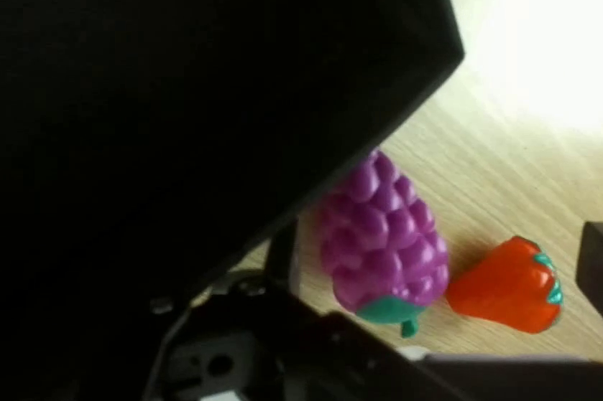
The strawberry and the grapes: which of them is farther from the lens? The strawberry
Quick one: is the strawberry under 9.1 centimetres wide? Yep
